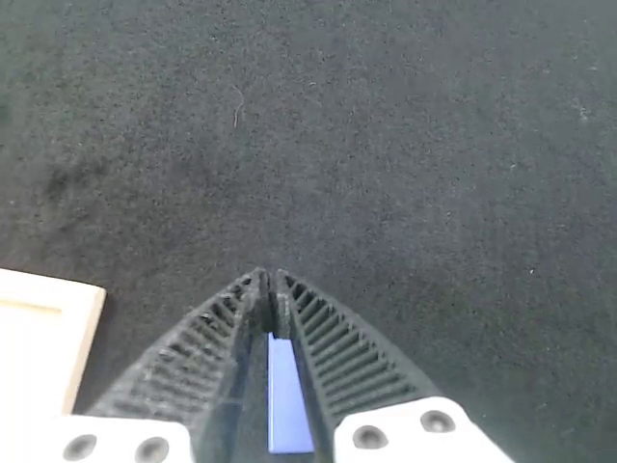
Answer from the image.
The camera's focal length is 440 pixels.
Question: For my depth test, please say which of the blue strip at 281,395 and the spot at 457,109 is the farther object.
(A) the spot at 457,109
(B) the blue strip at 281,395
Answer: (A) the spot at 457,109

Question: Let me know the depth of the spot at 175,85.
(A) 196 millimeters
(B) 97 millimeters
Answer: (A) 196 millimeters

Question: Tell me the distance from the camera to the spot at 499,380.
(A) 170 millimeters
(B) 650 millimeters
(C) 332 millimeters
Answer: (A) 170 millimeters

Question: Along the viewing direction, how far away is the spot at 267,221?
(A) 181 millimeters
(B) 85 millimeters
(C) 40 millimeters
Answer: (A) 181 millimeters

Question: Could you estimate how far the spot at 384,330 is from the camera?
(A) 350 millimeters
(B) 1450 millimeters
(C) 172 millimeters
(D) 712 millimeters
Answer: (C) 172 millimeters

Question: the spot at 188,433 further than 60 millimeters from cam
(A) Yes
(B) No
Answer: (A) Yes

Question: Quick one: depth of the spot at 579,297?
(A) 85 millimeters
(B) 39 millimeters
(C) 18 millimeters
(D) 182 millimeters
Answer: (D) 182 millimeters

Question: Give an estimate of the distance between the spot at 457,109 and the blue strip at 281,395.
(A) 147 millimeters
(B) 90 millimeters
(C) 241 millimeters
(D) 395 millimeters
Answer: (A) 147 millimeters

